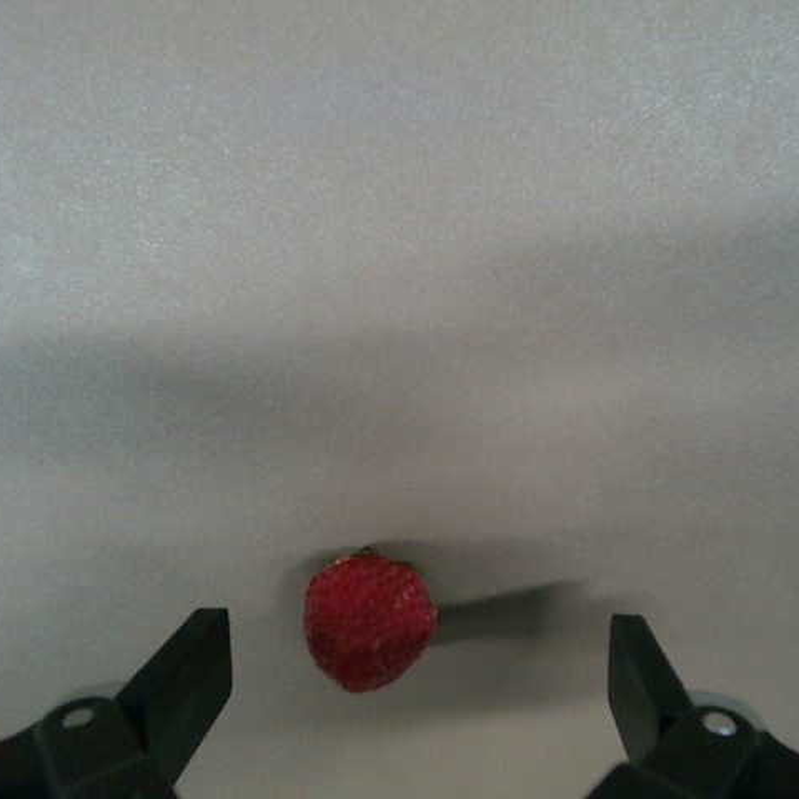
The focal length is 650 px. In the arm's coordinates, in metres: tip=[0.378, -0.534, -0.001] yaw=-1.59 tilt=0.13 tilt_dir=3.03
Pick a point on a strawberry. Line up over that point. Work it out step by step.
Strawberry: pixel (368, 611)
Where the gripper would land: (420, 650)
Error right in the picture ≈ -0.010 m
Error up in the picture ≈ 0.018 m
Picture right, in the arm's axes = (cos(yaw), sin(yaw)) = (cos(-1.59), sin(-1.59)) = (-0.019, -1.000)
Picture up, in the arm's axes = (-sin(yaw), cos(yaw)) = (1.000, -0.019)
Move = error right · picture right + error up · picture up = -0.010 · (-0.019, -1.000) + 0.018 · (1.000, -0.019) = (0.018, 0.010) m
New position = tip + move = (0.378, -0.534) + (0.018, 0.010) = (0.396, -0.524) m
Length of the move = √(0.018² + 0.010²) = 0.021 m
Already lined up (within 0.02 m)? 0.021 ≥ 0.02, so no
